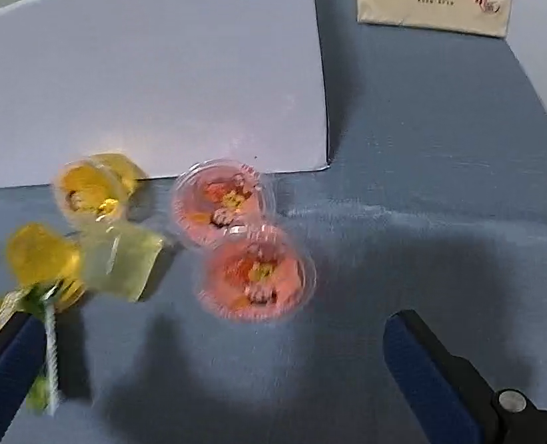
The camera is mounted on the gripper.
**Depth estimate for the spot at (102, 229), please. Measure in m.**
0.161 m

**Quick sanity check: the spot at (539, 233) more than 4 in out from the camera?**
yep

